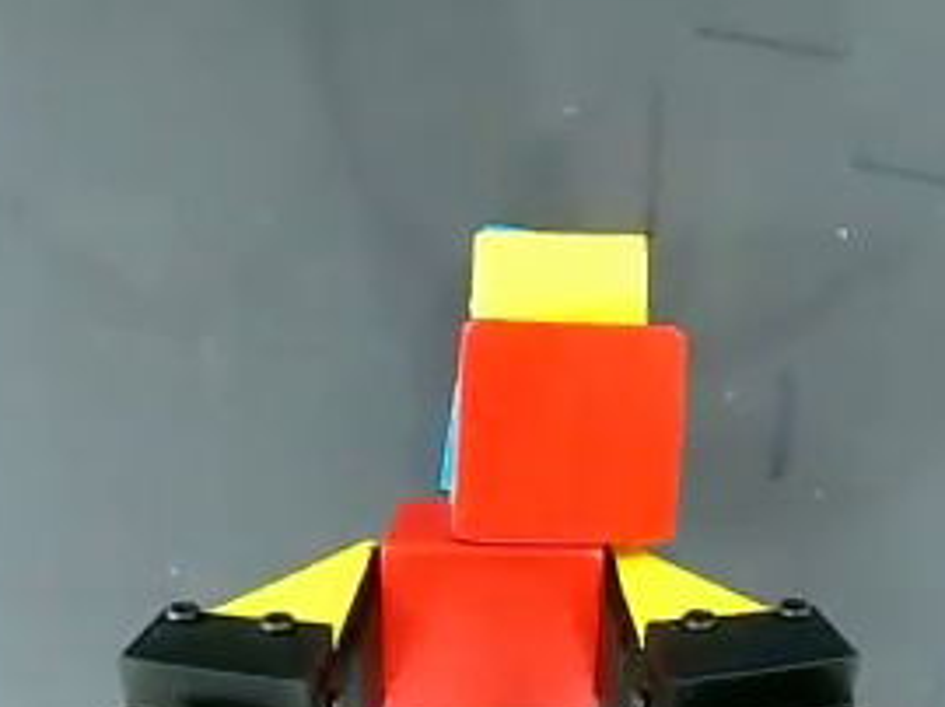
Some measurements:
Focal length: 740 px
The placed red cube at (575, 411) is approximately 2.9 cm in width.
The scene depth at the placed red cube at (575, 411) is 9.5 cm.
